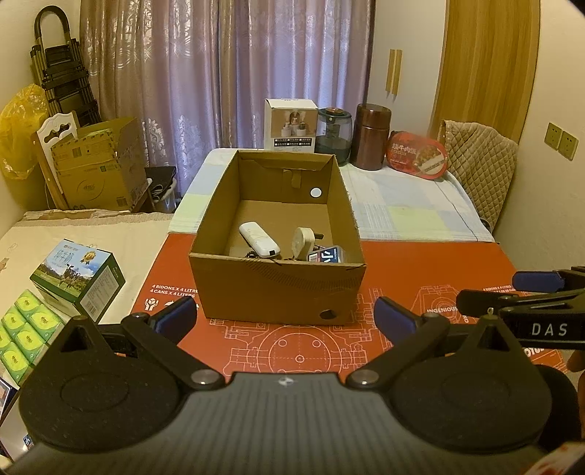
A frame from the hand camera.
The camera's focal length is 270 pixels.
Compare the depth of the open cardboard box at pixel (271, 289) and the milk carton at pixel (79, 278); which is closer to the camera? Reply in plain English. Comparing the open cardboard box at pixel (271, 289) and the milk carton at pixel (79, 278), the smaller distance from the camera belongs to the open cardboard box.
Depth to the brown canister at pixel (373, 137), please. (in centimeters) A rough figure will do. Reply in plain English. In camera coordinates, the brown canister at pixel (373, 137) has a depth of 74 centimeters.
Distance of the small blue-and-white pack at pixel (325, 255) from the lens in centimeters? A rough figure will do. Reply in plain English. Along the camera's viewing axis, the small blue-and-white pack at pixel (325, 255) is 39 centimeters out.
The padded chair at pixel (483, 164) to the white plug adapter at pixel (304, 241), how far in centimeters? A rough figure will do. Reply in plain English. distance from the padded chair at pixel (483, 164) to the white plug adapter at pixel (304, 241) is roughly 86 centimeters
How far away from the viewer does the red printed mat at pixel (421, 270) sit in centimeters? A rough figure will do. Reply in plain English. Seen from the camera, the red printed mat at pixel (421, 270) lies at a depth of 47 centimeters.
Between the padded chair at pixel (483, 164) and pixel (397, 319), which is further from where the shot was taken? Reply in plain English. Between pixel (397, 319) and the padded chair at pixel (483, 164), the object deeper in the scene is the padded chair at pixel (483, 164).
